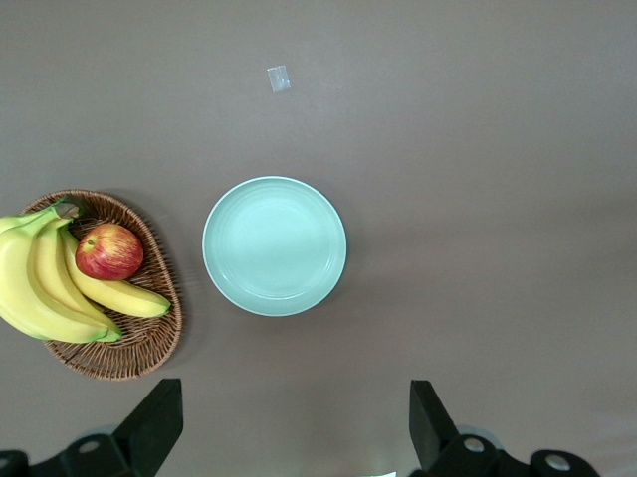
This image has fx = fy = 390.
(1) Which direction, right or left, takes the gripper farther from the red-yellow apple?
Solution: right
(2) Determine whether the gripper lies to the right or left of the small pale scrap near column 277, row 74 in image coordinates.
Solution: right
(3) hey, in this photo is the plate near column 275, row 243 on the left or right side of the red-yellow apple?
Solution: right
(4) To be placed on the plate near column 275, row 243, does the small pale scrap have to go down or up in the frame?
Solution: down
(5) Quick one: down or up in the image to get the gripper clear of the red-yellow apple?
Solution: down
